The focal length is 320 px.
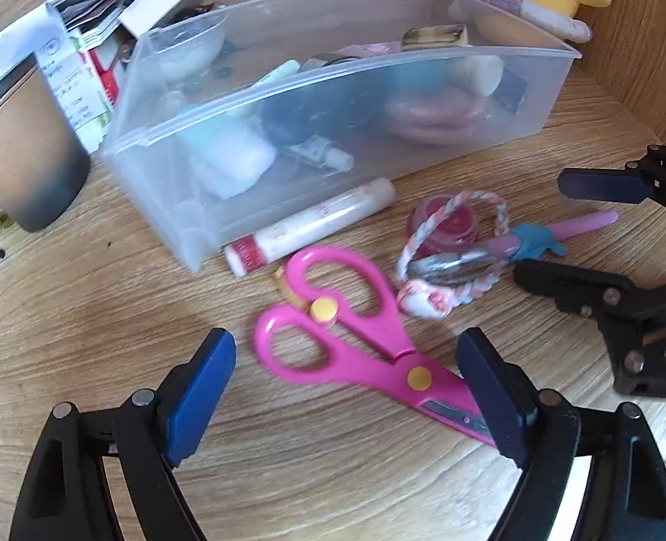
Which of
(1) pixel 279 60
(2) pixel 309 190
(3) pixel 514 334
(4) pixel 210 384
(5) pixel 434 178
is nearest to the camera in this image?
(4) pixel 210 384

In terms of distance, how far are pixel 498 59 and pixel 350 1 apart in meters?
0.15

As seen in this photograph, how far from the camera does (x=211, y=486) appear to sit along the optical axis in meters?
0.10

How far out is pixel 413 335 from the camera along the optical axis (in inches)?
4.90

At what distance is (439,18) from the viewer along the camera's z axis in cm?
21.1

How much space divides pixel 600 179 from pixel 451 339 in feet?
0.40

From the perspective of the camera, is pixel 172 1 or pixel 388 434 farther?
pixel 172 1

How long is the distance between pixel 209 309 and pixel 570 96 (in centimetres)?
35.9

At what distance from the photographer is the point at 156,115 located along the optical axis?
0.474ft

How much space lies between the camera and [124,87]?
9.8cm

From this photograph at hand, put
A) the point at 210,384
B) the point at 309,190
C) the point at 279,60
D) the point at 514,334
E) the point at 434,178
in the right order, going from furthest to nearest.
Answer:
the point at 279,60
the point at 434,178
the point at 309,190
the point at 514,334
the point at 210,384

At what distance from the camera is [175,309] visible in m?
0.14

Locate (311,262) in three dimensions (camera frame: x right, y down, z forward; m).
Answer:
(-0.009, -0.004, 0.141)

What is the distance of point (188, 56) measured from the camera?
0.18 meters

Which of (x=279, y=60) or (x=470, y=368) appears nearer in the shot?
(x=470, y=368)

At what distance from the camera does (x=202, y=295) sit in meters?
0.14

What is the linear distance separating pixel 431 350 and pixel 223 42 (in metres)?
0.24

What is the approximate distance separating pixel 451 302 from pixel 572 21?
1.041 feet

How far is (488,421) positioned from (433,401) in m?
0.03

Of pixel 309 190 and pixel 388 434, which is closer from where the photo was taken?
pixel 388 434

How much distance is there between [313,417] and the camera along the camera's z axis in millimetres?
111

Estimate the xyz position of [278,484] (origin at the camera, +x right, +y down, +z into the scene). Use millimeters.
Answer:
(-21, 80, 99)

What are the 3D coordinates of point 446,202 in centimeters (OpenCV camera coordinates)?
(5.3, -3.2, 14.1)
